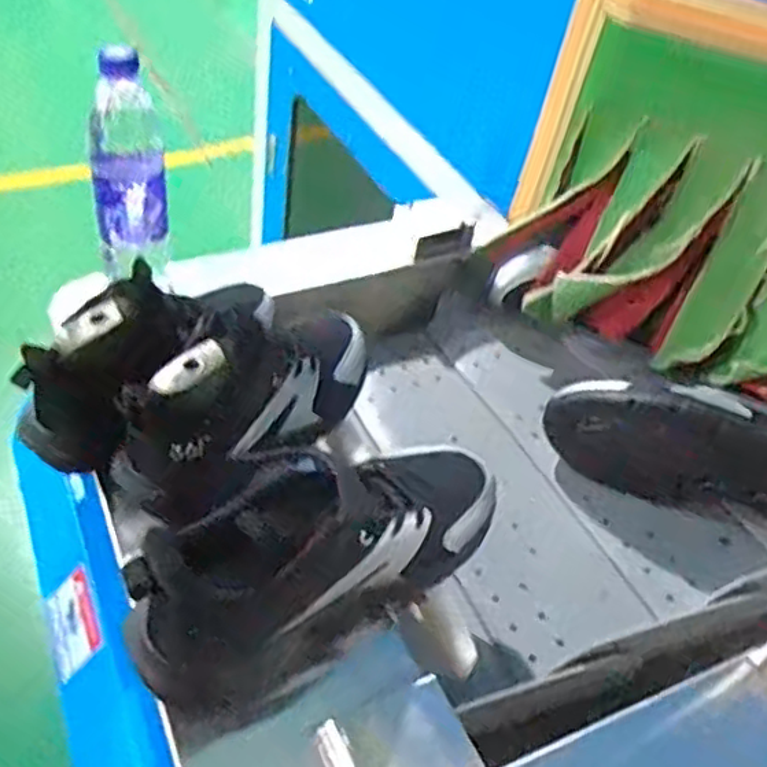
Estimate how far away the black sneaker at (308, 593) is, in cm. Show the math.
Edges: (142, 680), (468, 452)
Physical size parallel to the image plane ≈ 26.9 cm
Size in the image = √((468 - 142)² + (680 - 452)²) = 398 px
Focal length ≈ 790 px
Distance from the camera = focal length × physical size / size in the image = 790 × 26.9 / 398 = 53.4 cm
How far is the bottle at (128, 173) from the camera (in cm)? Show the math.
Edges: (102, 47), (126, 271)
Physical size parallel to the image plane ≈ 20.2 cm
Size in the image = √((126 - 102)² + (271 - 47)²) = 225 px
Distance from the camera = focal length × physical size / size in the image = 790 × 20.2 / 225 = 70.9 cm
